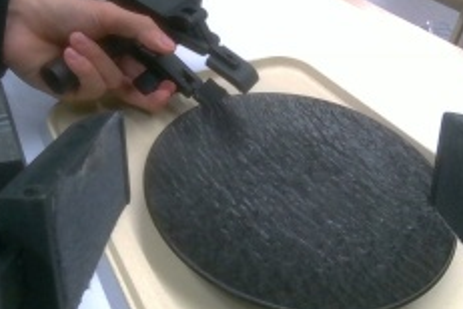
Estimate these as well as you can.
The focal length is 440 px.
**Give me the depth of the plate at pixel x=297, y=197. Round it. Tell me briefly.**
The plate at pixel x=297, y=197 is at a depth of 29 cm.

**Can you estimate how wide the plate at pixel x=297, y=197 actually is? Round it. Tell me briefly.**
Edge to edge, the plate at pixel x=297, y=197 spans 20 cm.

